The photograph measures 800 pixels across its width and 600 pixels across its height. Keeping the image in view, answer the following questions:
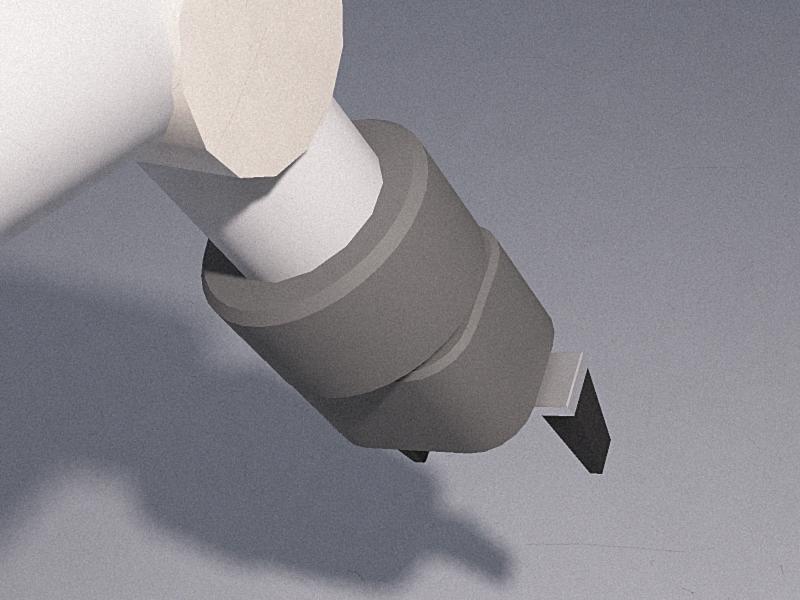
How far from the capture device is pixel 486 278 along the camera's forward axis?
320mm

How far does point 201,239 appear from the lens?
1.034m

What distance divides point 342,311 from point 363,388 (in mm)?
31

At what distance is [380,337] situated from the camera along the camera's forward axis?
297 millimetres

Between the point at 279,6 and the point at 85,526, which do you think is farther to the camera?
the point at 85,526

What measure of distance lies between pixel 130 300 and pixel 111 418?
0.161 meters

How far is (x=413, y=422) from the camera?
1.097 ft

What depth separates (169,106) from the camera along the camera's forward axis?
229mm

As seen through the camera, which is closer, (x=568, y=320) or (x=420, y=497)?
(x=420, y=497)

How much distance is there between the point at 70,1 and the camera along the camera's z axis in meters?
0.198

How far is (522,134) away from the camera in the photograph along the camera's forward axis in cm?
115.5

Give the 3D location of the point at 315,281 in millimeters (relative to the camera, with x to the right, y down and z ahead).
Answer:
(-22, -5, 289)

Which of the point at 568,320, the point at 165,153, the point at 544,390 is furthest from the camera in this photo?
the point at 568,320

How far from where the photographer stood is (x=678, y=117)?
1.153 m

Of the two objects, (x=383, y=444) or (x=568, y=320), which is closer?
(x=383, y=444)

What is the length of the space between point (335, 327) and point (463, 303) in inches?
1.54

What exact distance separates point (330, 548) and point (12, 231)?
531 mm

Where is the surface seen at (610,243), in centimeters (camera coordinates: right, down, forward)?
(18.1, -4.9, 96.0)

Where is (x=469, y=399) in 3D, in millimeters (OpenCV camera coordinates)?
(20, 29, 320)

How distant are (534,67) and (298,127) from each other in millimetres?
1074

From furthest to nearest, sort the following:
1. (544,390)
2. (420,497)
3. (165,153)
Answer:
(420,497) > (544,390) > (165,153)

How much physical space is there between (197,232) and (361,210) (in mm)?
776

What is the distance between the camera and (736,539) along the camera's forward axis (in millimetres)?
666
